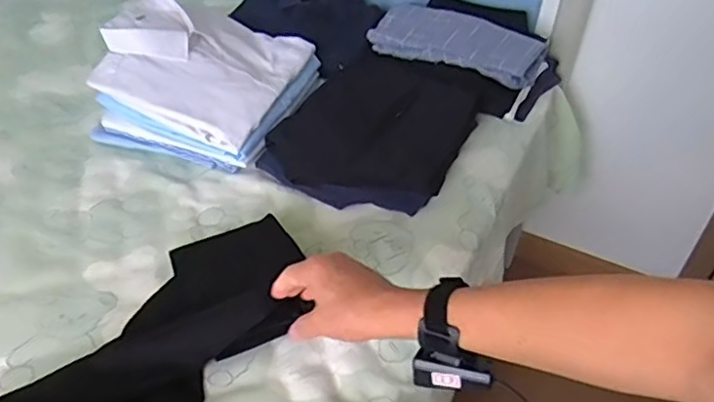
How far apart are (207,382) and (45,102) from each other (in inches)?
25.73

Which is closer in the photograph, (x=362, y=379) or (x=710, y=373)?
(x=710, y=373)

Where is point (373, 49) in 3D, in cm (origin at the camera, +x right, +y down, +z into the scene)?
(2.8, -26.6, 108.0)

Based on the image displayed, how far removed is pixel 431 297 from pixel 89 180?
23.95 inches

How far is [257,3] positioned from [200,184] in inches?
18.50

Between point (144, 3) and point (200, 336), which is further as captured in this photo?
point (144, 3)

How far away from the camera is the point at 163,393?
60.9 centimetres

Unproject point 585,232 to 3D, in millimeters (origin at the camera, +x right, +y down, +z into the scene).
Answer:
(567, 79, 1525)

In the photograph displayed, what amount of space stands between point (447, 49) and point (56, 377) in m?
0.743

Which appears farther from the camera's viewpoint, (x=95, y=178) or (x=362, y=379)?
(x=95, y=178)

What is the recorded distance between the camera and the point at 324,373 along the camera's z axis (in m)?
0.659

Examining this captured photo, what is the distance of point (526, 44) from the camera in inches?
39.75

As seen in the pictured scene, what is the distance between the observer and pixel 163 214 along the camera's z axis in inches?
33.85

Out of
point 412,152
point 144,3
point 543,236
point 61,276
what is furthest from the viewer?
point 543,236

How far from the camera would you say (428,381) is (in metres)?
0.544

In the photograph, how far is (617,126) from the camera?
1.316m

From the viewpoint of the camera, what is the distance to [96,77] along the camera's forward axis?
911 mm

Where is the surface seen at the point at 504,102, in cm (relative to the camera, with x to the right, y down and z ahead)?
(24.3, -16.1, 101.4)

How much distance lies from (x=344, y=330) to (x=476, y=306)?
0.407ft

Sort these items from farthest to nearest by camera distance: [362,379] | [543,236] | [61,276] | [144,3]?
[543,236]
[144,3]
[61,276]
[362,379]

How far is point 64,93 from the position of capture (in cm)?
107.0

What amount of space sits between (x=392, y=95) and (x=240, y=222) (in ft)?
1.028

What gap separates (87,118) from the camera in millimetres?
1015
